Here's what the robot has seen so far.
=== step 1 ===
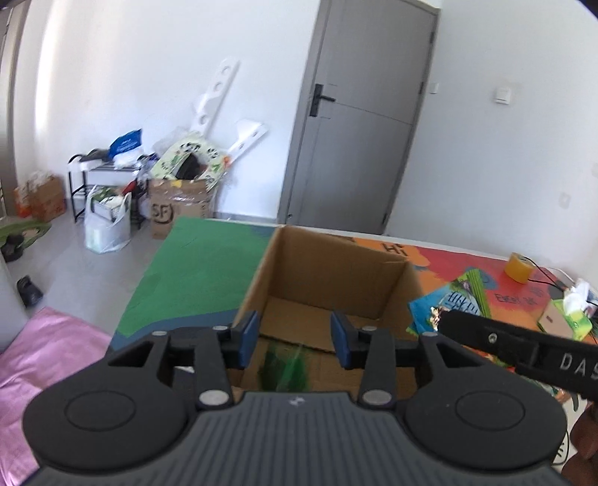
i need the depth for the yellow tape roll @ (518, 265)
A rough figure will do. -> 54 centimetres.
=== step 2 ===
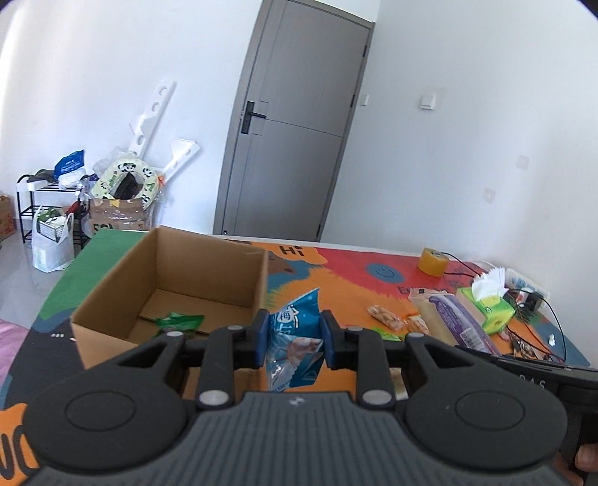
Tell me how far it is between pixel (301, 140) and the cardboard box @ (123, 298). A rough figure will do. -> 188 centimetres.
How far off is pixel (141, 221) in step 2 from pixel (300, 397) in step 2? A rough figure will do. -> 178 centimetres.
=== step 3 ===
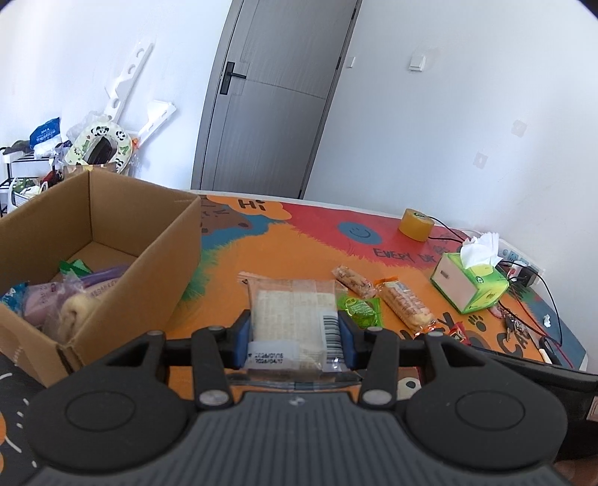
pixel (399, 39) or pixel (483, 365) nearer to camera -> Pixel (483, 365).
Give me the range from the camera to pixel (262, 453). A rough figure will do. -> 4 centimetres.
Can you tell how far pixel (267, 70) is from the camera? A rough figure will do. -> 157 centimetres.
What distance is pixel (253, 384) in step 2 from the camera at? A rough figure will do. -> 17 centimetres.
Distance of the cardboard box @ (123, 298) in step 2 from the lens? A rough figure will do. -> 25 centimetres.
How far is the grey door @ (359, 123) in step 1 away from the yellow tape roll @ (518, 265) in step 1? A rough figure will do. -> 153 centimetres.
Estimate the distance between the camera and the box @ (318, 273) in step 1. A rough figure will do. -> 32 centimetres.
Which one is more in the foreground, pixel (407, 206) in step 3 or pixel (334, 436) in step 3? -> Pixel (334, 436) in step 3.
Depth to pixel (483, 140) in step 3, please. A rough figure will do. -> 77 centimetres.
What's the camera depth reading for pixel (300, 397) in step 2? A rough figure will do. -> 6 centimetres.
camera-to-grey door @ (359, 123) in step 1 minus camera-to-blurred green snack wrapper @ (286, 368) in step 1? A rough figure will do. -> 150 centimetres.
